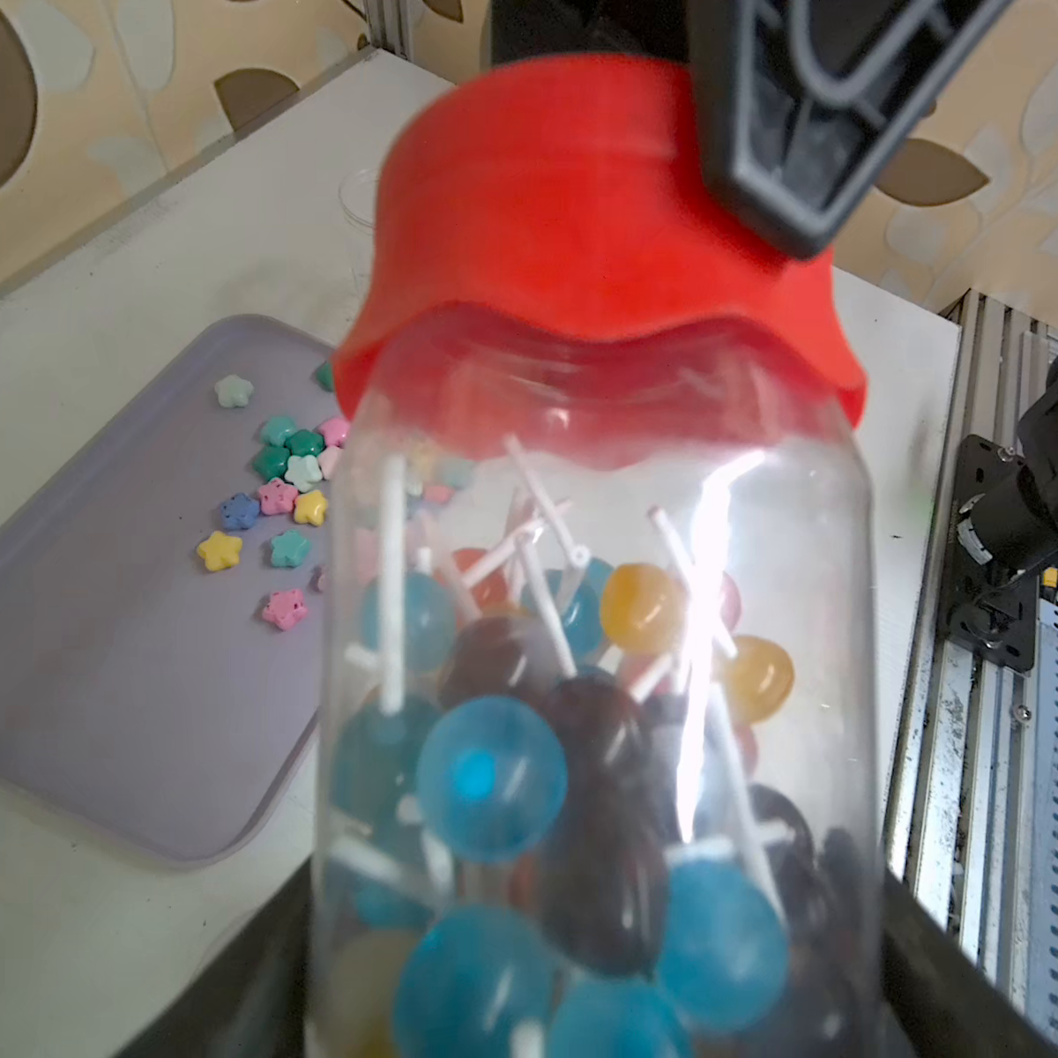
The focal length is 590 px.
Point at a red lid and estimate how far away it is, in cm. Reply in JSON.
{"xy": [547, 214], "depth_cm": 6.7}
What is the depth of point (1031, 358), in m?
0.605
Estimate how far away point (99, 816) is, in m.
0.298
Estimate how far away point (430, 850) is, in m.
0.065
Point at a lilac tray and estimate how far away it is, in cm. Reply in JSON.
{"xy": [89, 666], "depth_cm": 32.8}
